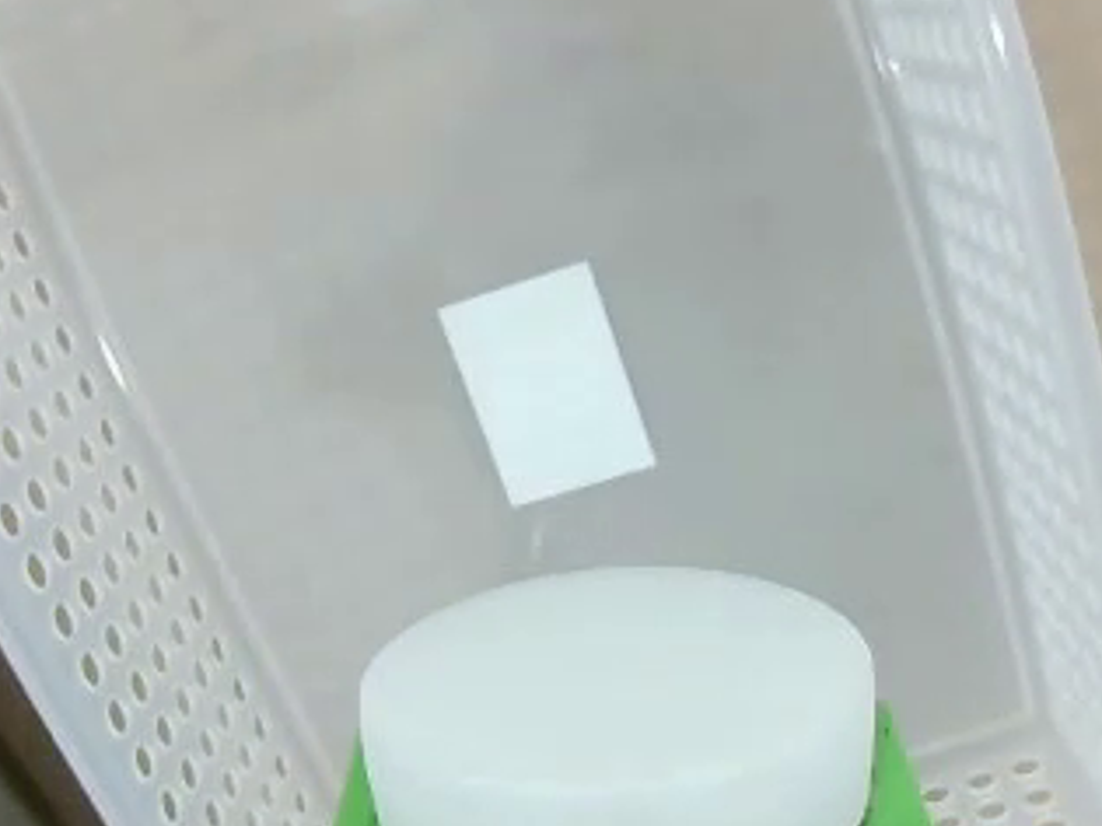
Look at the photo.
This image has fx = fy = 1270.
Input: Is the width of the white sticker shorter than 2 cm? Format: JSON
Output: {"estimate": false}
Input: Is the white sticker farther from or closer to the camera than the flask? State which. Format: JSON
Output: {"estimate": "farther"}
Input: Answer down or up: on screen, which way is the flask from the white sticker? Format: JSON
Output: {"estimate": "down"}
